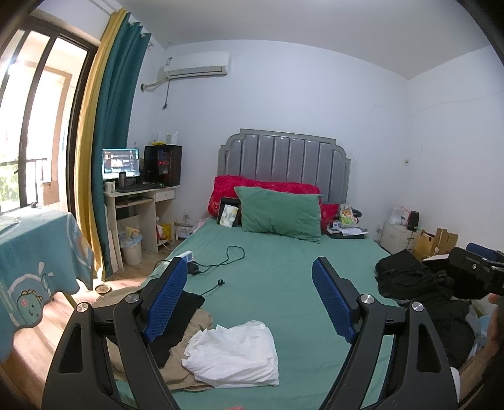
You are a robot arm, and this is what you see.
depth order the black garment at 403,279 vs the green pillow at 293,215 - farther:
green pillow
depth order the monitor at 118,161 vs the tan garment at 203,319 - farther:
monitor
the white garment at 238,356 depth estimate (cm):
41
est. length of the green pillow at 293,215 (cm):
61
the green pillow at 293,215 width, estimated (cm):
31
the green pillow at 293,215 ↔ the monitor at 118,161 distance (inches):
65
